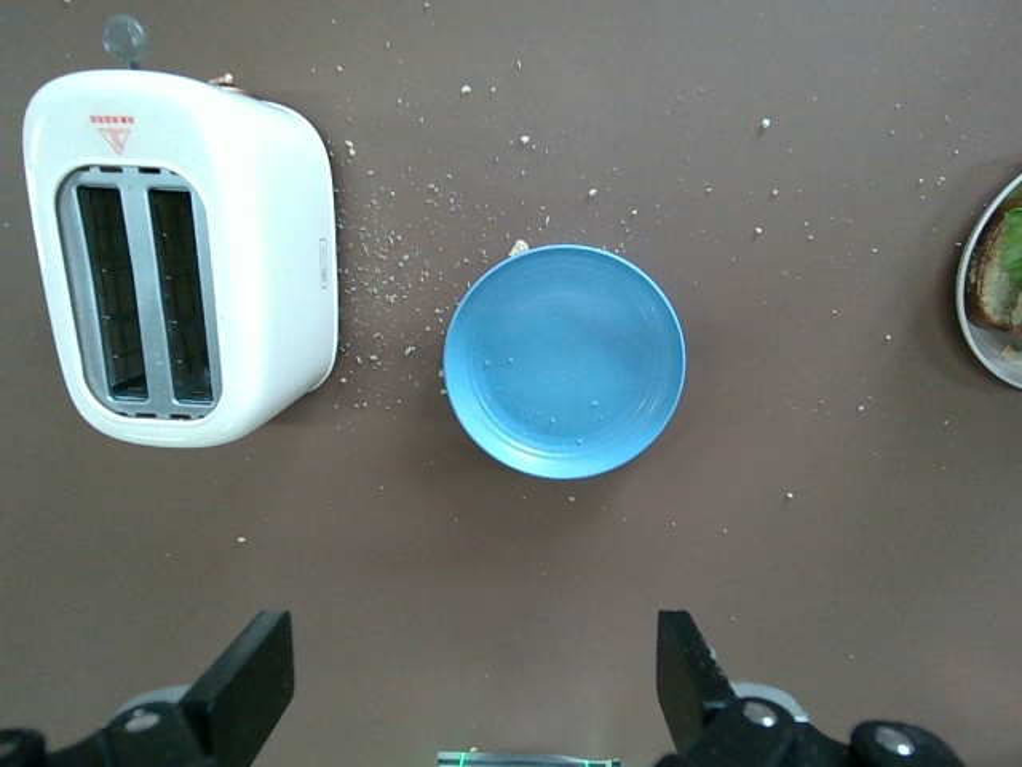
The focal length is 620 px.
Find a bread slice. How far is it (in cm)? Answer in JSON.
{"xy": [992, 294], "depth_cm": 47.6}
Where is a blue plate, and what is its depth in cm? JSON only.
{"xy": [566, 342], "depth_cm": 52.0}
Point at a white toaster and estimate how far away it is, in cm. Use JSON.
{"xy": [182, 192], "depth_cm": 36.1}
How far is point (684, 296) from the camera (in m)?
0.511
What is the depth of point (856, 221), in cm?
48.9
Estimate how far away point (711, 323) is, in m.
0.517
